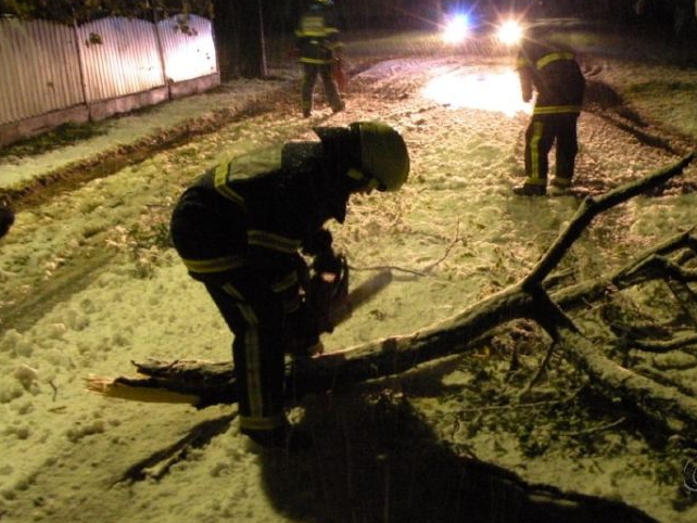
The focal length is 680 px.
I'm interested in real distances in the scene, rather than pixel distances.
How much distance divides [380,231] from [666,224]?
250 centimetres

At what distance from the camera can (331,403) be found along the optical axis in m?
3.61

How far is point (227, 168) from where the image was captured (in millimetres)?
3086

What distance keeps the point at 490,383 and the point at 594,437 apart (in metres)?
0.67

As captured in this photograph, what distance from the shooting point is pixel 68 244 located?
5.97m

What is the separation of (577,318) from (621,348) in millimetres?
631

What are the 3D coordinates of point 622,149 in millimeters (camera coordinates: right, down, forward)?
(3425, -1404, 8231)

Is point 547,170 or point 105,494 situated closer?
point 105,494

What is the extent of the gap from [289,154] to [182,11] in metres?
11.6

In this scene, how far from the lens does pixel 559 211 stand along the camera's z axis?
6.21 meters

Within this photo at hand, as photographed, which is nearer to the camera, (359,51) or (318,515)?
(318,515)

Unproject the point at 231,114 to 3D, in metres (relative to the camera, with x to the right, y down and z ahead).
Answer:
(-1.97, -2.51, 11.87)

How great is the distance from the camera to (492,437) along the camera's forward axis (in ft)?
10.8

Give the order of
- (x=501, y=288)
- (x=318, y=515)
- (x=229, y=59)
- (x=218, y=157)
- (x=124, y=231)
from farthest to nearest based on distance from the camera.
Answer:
(x=229, y=59) → (x=218, y=157) → (x=124, y=231) → (x=501, y=288) → (x=318, y=515)

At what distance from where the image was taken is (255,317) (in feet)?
10.1

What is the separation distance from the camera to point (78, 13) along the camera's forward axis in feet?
34.9

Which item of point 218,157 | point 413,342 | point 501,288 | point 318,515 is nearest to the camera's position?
point 318,515

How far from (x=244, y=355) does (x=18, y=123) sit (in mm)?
8052

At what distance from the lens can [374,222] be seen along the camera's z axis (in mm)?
6014

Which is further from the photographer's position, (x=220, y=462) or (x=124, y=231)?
(x=124, y=231)

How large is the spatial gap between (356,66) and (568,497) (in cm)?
1519

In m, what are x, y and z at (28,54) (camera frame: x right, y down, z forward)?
(-4.39, -2.86, 9.86)

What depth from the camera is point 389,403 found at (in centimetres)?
350
